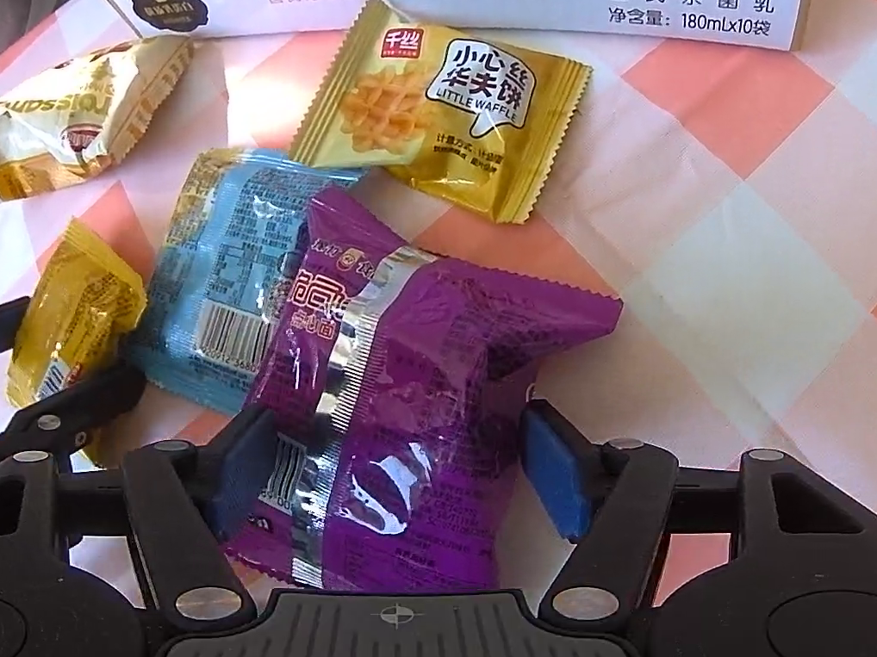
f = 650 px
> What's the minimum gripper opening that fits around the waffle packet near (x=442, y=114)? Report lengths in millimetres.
54 millimetres
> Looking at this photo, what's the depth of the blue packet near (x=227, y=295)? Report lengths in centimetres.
19.7 centimetres
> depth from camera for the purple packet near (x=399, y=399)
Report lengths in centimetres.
12.8 centimetres
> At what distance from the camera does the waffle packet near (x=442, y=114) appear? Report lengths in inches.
7.6 inches
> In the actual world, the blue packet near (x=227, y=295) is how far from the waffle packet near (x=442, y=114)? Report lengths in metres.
0.087 metres
